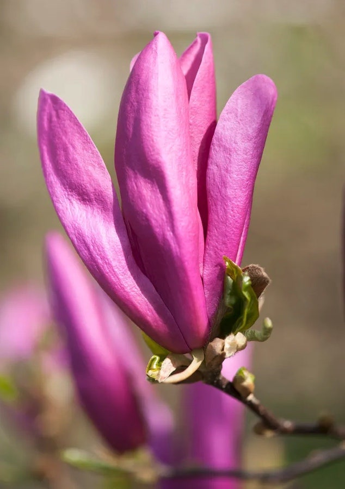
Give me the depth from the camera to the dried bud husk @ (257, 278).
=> 30.7 cm
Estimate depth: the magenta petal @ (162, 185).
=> 29.7 cm
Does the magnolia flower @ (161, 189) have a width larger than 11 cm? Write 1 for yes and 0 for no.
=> 0
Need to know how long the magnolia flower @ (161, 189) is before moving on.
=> 8.9 cm
